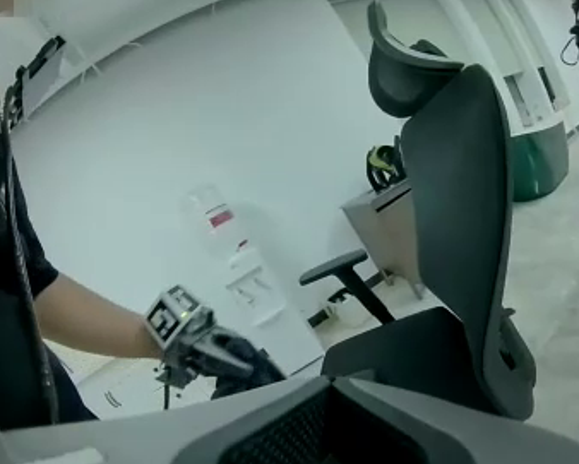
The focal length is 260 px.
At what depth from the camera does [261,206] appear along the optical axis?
1975mm

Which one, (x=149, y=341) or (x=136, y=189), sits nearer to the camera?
(x=149, y=341)

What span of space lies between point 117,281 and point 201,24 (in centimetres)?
215.6

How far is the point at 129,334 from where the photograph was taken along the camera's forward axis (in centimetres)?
39.8

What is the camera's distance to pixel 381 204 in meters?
1.466

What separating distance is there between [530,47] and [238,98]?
4.137 meters

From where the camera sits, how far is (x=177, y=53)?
6.084ft

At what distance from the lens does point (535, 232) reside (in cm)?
134.8

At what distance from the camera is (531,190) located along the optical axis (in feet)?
5.529

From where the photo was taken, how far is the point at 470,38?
2194mm

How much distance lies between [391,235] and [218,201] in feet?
3.543

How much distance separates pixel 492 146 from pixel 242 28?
7.823 ft

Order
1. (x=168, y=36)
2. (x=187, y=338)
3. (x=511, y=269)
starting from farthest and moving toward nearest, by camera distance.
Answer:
1. (x=168, y=36)
2. (x=511, y=269)
3. (x=187, y=338)

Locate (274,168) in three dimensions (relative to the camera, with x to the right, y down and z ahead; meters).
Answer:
(-0.117, -0.483, 1.974)

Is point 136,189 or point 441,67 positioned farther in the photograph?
point 136,189

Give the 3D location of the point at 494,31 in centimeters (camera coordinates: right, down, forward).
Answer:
(253.2, -274.3, 228.3)

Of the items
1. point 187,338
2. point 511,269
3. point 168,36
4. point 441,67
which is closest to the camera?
point 441,67

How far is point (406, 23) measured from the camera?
2211 millimetres

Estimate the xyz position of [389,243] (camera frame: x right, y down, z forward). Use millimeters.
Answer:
(619, 71, 1524)

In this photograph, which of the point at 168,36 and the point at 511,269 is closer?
the point at 511,269

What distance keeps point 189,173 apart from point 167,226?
42.3 cm

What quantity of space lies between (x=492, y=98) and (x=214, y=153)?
6.274 ft

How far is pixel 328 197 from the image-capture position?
2.025 m
